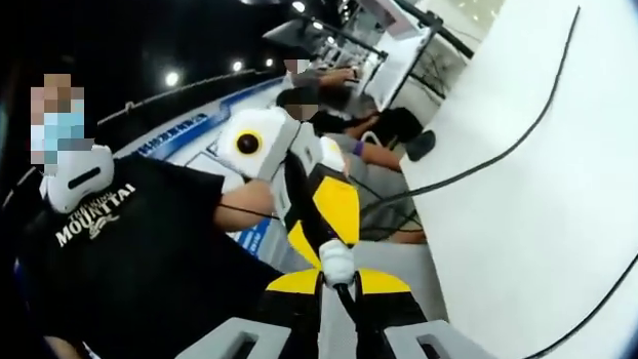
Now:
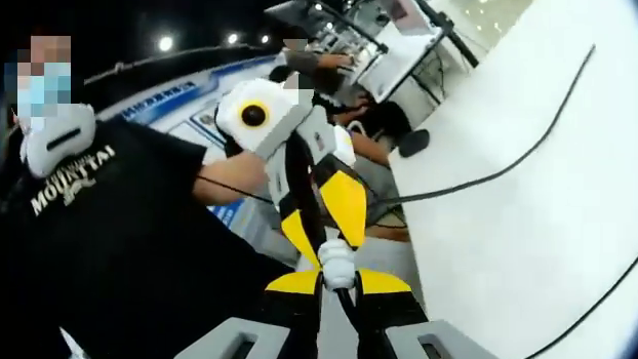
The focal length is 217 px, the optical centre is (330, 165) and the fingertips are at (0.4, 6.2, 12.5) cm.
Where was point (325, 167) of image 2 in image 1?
[316, 176]
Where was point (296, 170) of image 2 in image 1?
[295, 185]
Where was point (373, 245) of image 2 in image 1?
[393, 250]
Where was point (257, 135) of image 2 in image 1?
[256, 161]
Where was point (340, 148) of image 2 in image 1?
[327, 156]
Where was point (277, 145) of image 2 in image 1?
[277, 166]
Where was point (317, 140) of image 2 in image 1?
[307, 153]
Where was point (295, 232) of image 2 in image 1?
[299, 241]
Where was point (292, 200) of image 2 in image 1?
[295, 213]
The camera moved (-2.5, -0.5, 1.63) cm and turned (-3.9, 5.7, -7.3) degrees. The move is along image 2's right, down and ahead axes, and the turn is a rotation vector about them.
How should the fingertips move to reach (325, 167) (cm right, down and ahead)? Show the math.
Same point in image 1: (316, 176)
Lens distortion: small
With the camera's turn undone = (316, 176) rotated by (3.9, -5.7, 7.3) degrees = (294, 158)
Disparity in x = 294 − 325 = -31 px
Pixels from centre = 294 − 330 = -36 px
Depth = (focal length × move right − pixels from centre × move ahead) ÷ disparity = (217 × (-2.5) − (-36) × 1.63) ÷ (-31) = (-542.5 − (-58.68)) ÷ (-31) = -483.82 ÷ (-31) = 15.6 cm
Right of the camera = (x − centre x) × depth ÷ focal length = (325 − 330) × 15.6 ÷ 217 = -0.4 cm
Down from the camera = (y − centre y) × depth ÷ focal length = (167 − 165) × 15.6 ÷ 217 = 0.1 cm
Offset = (right, down, depth) − fingertips = (-0.4, 0.1, 15.6) − (0.4, 6.2, 12.5) = (-0.8, -6.1, 3.1) cm
Between the fingers? no
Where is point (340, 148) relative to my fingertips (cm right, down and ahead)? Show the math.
Same point in image 1: (327, 156)
Lens distortion: small
With the camera's turn undone = (327, 156) rotated by (3.9, -5.7, 7.3) degrees = (307, 139)
Disparity in x = 307 − 340 = -33 px
Pixels from centre = 307 − 330 = -23 px
Depth = (focal length × move right − pixels from centre × move ahead) ÷ disparity = (217 × (-2.5) − (-23) × 1.63) ÷ (-33) = (-542.5 − (-37.49)) ÷ (-33) = -505.01 ÷ (-33) = 15.3 cm
Right of the camera = (x − centre x) × depth ÷ focal length = (340 − 330) × 15.3 ÷ 217 = 0.7 cm
Down from the camera = (y − centre y) × depth ÷ focal length = (148 − 165) × 15.3 ÷ 217 = -1.2 cm
Offset = (right, down, depth) − fingertips = (0.7, -1.2, 15.3) − (0.4, 6.2, 12.5) = (0.3, -7.4, 2.8) cm
Between the fingers? no
